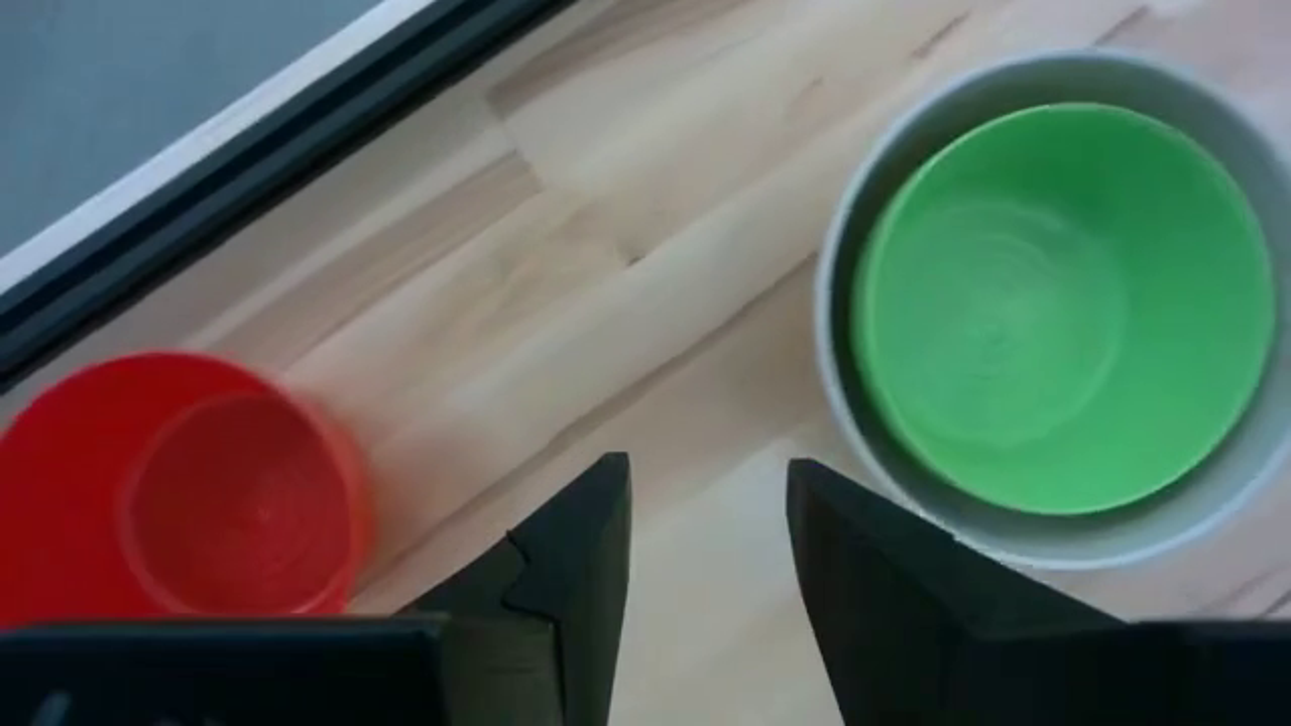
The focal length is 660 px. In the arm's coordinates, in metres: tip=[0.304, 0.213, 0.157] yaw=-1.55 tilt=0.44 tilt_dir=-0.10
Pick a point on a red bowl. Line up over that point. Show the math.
Red bowl: at (186, 511)
Going straight down, the gripper lands at: (659, 453)
Gap right in the picture ≈ -0.179 m
Gap up in the picture ≈ -0.021 m
Picture right, in the arm's axes = (cos(yaw), sin(yaw)) = (cos(-1.55), sin(-1.55)) = (0.021, -1.000)
Picture up, in the arm's axes = (-sin(yaw), cos(yaw)) = (1.000, 0.021)
Move = gap right × picture right + gap up × picture up = -0.179 × (0.021, -1.000) + (-0.021) × (1.000, 0.021) = (-0.025, 0.179) m
Target = tip + move = (0.304, 0.213) + (-0.025, 0.179) = (0.279, 0.392) m
Length of the move = √((-0.025)² + 0.179²) = 0.181 m
Lined up already (within 0.02 m)? 0.181 ≥ 0.02, so no
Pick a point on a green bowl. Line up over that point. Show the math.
Green bowl: at (1064, 291)
Going straight down, the gripper lands at: (659, 453)
Gap right in the picture ≈ 0.142 m
Gap up in the picture ≈ 0.056 m
Picture right, in the arm's axes = (cos(yaw), sin(yaw)) = (cos(-1.55), sin(-1.55)) = (0.021, -1.000)
Picture up, in the arm's axes = (-sin(yaw), cos(yaw)) = (1.000, 0.021)
Move = gap right × picture right + gap up × picture up = 0.142 × (0.021, -1.000) + 0.056 × (1.000, 0.021) = (0.059, -0.141) m
Target = tip + move = (0.304, 0.213) + (0.059, -0.141) = (0.363, 0.072) m
Length of the move = √(0.059² + (-0.141)²) = 0.153 m
Lined up already (within 0.02 m)? 0.153 ≥ 0.02, so no
